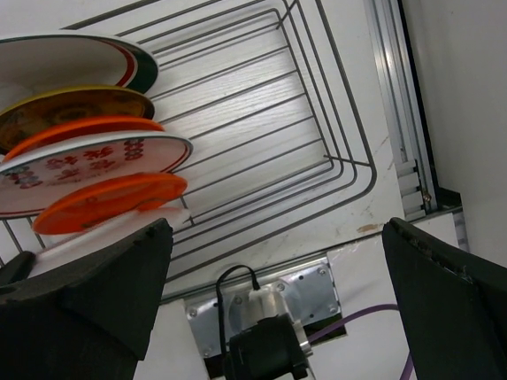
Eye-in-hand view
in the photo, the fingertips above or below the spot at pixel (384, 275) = above
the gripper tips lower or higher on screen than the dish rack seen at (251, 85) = lower
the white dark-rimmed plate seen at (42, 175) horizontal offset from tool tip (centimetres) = 21 to the left
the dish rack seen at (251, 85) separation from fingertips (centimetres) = 32
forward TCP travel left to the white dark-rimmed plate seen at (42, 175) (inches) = 5
